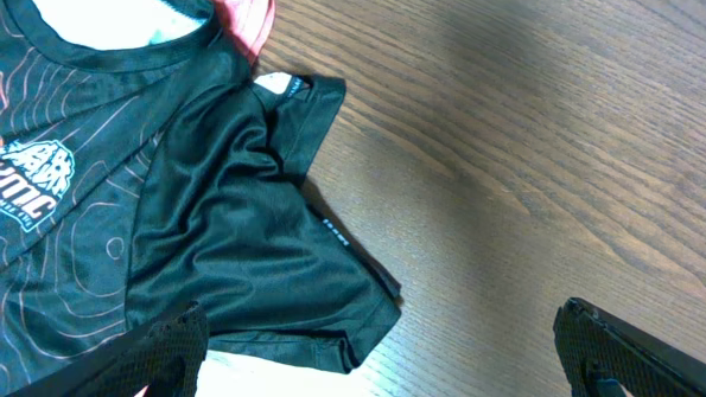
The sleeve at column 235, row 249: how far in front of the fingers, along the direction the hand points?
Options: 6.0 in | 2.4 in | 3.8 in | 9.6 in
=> 6.0 in
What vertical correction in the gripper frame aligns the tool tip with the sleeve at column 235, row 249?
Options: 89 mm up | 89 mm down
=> 89 mm down
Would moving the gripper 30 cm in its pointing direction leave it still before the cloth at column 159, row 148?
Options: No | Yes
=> No
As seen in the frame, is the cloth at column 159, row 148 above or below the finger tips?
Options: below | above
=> above
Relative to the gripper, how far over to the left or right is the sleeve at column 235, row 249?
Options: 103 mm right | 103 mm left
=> 103 mm left
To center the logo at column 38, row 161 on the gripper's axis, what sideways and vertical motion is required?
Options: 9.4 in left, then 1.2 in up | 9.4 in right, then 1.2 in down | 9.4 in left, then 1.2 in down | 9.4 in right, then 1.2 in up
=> 9.4 in left, then 1.2 in down
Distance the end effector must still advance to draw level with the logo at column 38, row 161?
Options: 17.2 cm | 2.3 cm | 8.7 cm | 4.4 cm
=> 17.2 cm
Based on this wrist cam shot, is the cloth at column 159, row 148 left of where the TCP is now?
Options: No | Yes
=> Yes
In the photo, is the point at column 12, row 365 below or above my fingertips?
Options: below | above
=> below
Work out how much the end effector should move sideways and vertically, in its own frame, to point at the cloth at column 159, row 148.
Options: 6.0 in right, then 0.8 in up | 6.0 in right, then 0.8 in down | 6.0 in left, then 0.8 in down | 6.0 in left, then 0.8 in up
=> 6.0 in left, then 0.8 in down
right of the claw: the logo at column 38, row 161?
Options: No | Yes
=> No
